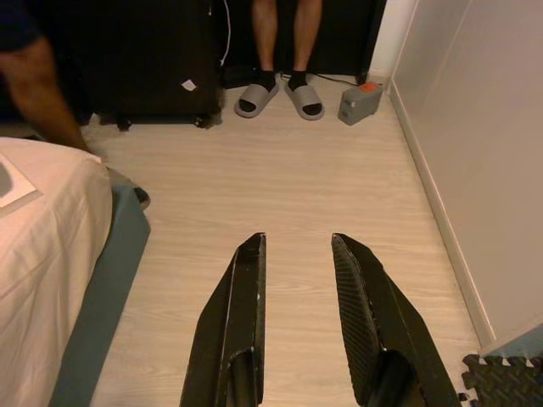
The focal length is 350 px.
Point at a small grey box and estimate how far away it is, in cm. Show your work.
Location: (359, 103)
Edges: (339, 112), (382, 91)
Apparent size = √((382 - 339)² + (112 - 91)²) = 48 px
Actual size ≈ 19.1 cm
Distance from the camera = focal length · actual size / apparent size = 350 · 19.1 / 48 = 139.3 cm
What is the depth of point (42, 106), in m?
0.924
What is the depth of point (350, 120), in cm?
139.3
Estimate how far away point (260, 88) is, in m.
1.436
